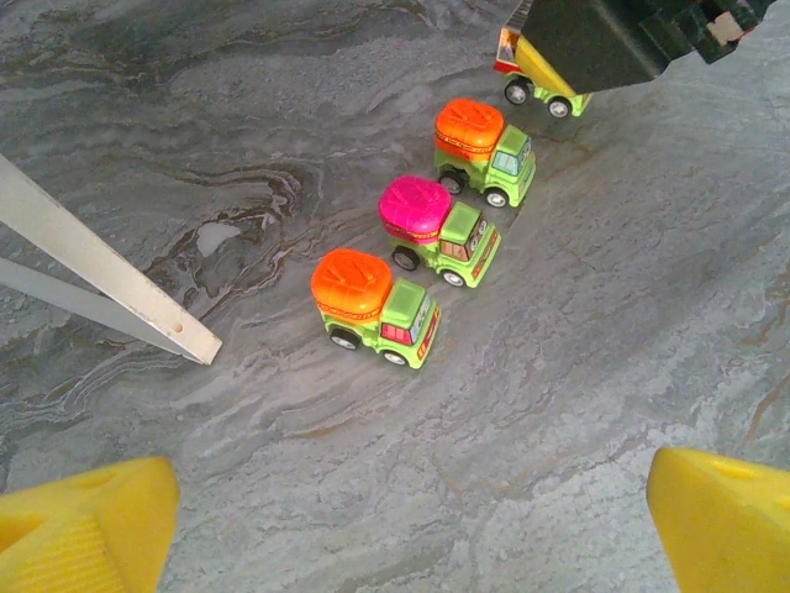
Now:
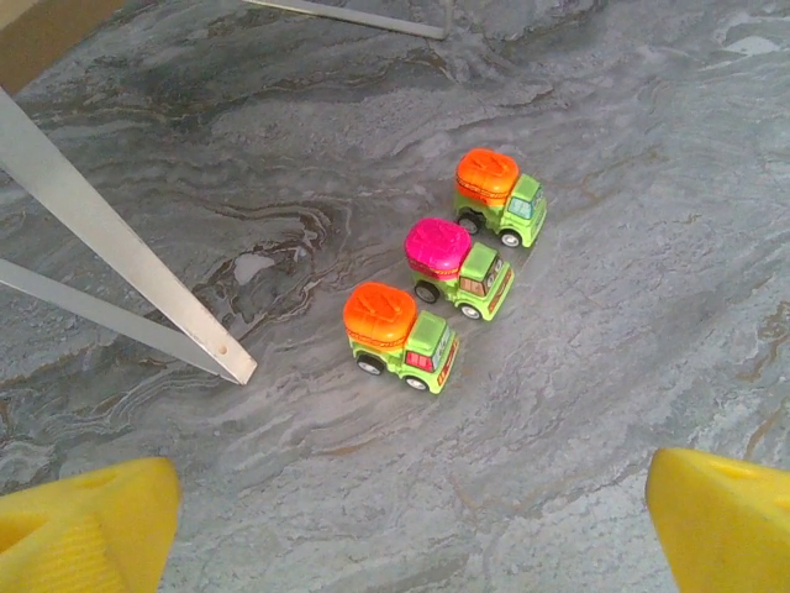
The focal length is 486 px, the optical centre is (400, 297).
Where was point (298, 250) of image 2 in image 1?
[266, 217]
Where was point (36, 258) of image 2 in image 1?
out of view
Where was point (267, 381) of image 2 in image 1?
[234, 359]
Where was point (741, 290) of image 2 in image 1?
[747, 248]
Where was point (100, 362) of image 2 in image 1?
[53, 345]
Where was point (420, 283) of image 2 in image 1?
[398, 249]
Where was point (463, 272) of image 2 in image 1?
[443, 235]
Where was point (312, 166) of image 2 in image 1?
[281, 125]
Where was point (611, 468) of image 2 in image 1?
[607, 444]
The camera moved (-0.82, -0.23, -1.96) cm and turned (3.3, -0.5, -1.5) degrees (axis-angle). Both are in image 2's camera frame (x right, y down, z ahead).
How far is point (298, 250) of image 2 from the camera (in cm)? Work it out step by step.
Same point in image 1: (266, 217)
Lens distortion: small
Corrected for the turn = (266, 217) rotated by (-3.3, 0.5, 1.5) degrees = (273, 242)
Shift in x = 273 - 298 = -25 px
Pixels from centre = 273 - 400 = -127 px
Depth = (focal length * move right - pixels from centre * move ahead) / shift = (486 * (-0.82) - (-127) * (-1.96)) / (-25) = (-398.52 - 248.92) / (-25) = -647.44 / (-25) = 25.9 cm
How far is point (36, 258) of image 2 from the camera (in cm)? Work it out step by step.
Same point in image 1: out of view, so can't triangulate
Depth ~ 27.4 cm
